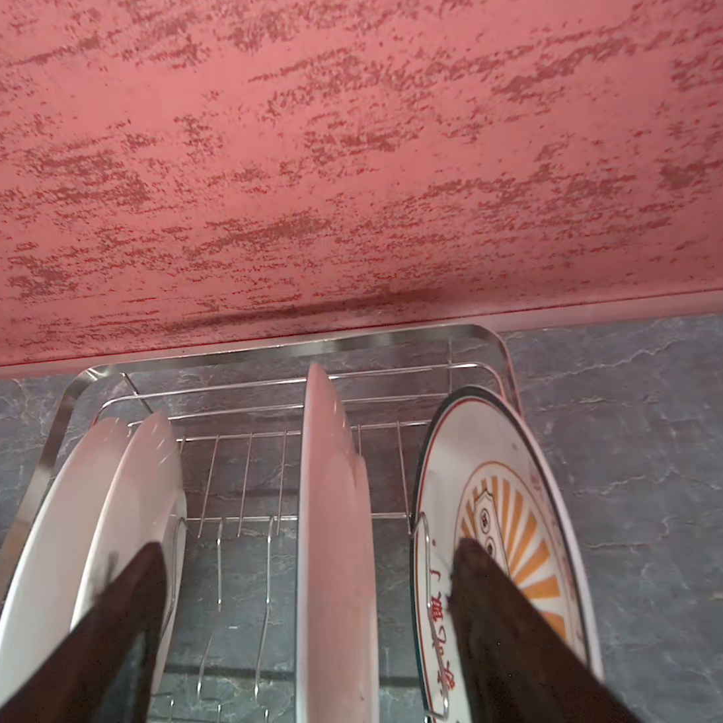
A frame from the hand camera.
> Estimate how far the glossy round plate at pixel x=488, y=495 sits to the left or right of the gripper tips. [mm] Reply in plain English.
To line the gripper up with the glossy round plate at pixel x=488, y=495, it needs to move 91 millimetres to the right.
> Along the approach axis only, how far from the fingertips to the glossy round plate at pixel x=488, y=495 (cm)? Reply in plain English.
Along the gripper's pointing direction, the glossy round plate at pixel x=488, y=495 lies ahead of the fingertips by 9.9 centimetres.
